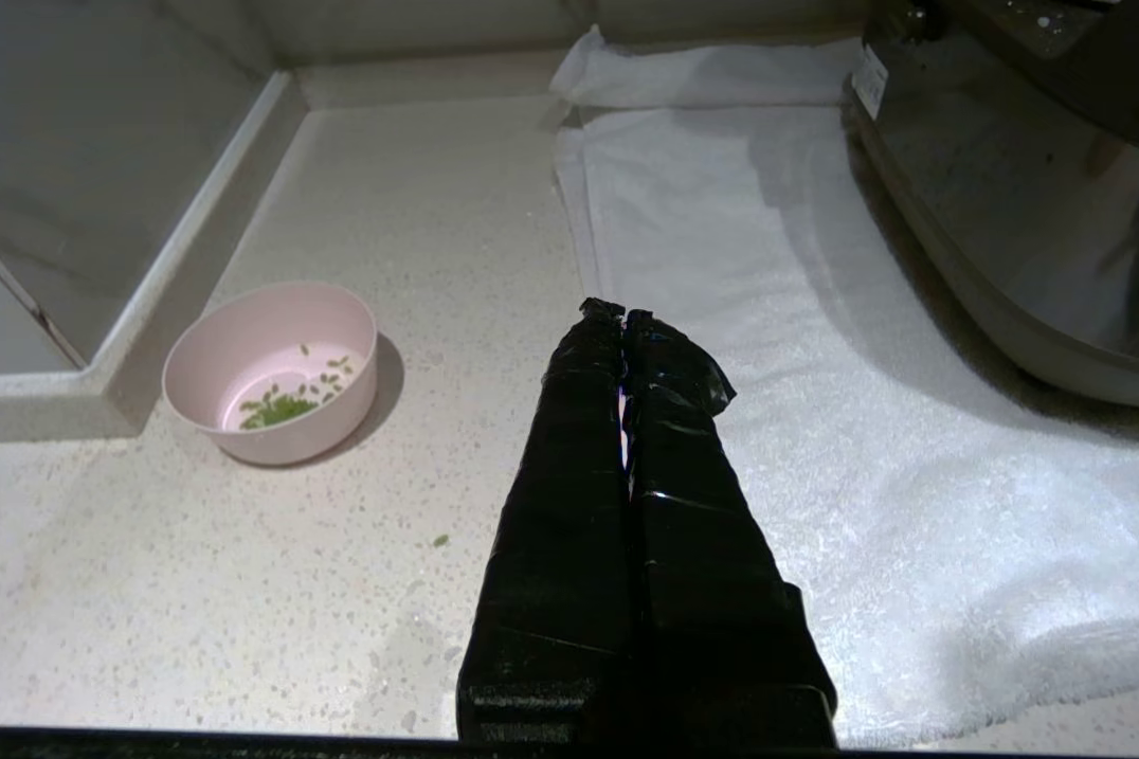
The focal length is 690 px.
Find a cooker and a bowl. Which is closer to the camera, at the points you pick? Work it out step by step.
Cooker: at (1035, 212), depth ≈ 30.0 cm
Bowl: at (271, 371), depth ≈ 43.0 cm
Compare the depths: 30.0 < 43.0
Answer: cooker
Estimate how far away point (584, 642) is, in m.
0.071
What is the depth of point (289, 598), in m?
0.333
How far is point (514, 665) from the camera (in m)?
0.068
